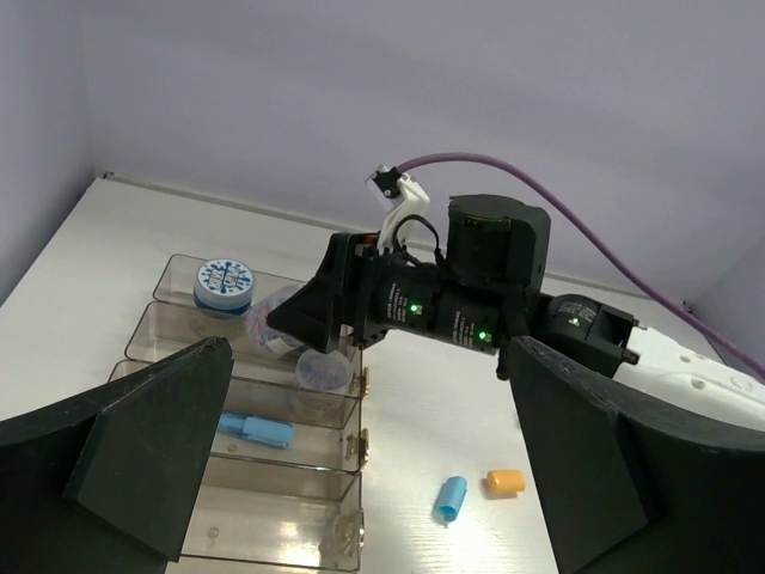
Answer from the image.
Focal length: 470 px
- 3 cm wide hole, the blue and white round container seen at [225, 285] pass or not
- No.
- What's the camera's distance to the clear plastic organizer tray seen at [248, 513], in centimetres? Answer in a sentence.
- From the viewpoint of this photo, the clear plastic organizer tray seen at [248, 513] is 41.3 cm away.
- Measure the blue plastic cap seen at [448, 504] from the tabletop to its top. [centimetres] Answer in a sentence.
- The blue plastic cap seen at [448, 504] stands 1.7 cm high.
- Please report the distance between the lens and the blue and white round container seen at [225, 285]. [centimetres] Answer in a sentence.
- The blue and white round container seen at [225, 285] sits 50.3 cm from the camera.
